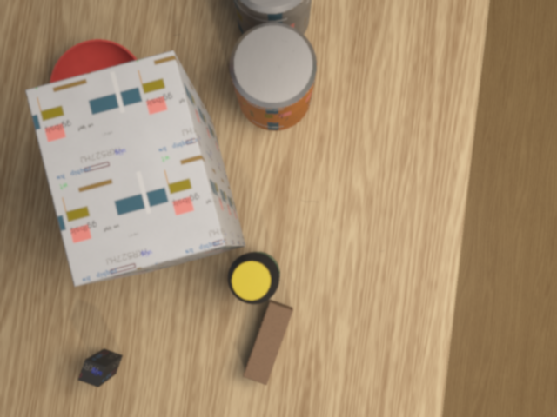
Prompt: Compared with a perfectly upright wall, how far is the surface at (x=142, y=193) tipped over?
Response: 90 deg

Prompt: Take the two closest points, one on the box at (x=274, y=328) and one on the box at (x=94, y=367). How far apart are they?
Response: 12.1 cm

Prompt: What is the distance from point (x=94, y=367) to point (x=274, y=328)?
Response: 16.6 cm

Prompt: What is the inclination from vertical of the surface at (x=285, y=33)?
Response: 89 deg

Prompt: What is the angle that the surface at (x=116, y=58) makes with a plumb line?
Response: 36 deg

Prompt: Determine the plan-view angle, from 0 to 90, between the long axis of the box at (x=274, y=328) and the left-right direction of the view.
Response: 70 deg

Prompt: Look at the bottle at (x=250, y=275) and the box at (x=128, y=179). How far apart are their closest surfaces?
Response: 0.8 cm

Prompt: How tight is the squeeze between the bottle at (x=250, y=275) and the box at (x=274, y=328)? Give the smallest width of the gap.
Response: 0.6 cm

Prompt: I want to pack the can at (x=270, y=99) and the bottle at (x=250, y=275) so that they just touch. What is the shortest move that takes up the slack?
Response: 12.1 cm

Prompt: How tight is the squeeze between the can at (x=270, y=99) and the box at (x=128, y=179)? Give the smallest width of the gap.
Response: 3.1 cm

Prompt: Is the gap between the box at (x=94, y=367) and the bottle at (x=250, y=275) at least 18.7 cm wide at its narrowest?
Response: no

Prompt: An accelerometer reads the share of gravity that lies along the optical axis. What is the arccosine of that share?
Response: 4 deg

